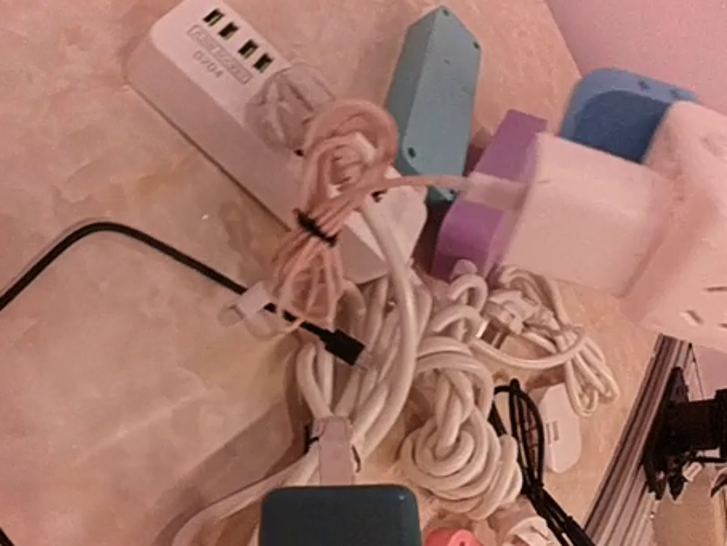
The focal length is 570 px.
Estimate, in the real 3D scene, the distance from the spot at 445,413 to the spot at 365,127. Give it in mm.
150 mm
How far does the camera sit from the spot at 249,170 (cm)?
24.5 cm
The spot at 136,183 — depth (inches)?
8.7 in
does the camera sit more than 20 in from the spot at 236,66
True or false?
false
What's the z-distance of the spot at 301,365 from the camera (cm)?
24.5 cm
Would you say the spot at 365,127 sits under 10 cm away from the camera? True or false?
false
